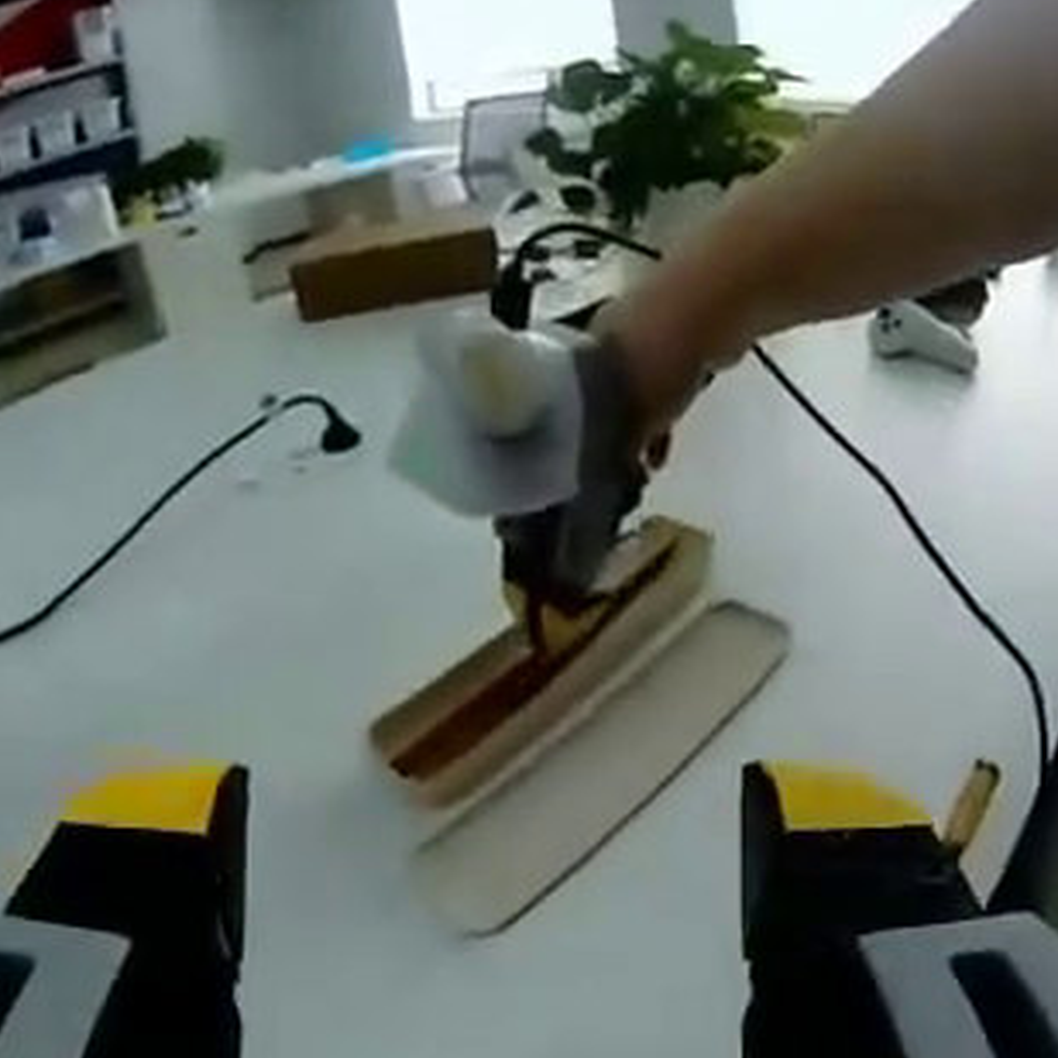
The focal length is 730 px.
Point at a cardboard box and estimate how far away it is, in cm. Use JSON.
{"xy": [365, 266], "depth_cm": 100.1}
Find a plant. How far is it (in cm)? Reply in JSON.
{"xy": [678, 118], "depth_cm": 94.0}
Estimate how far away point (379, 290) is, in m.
1.018
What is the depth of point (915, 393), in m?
0.616
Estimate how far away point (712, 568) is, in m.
0.444
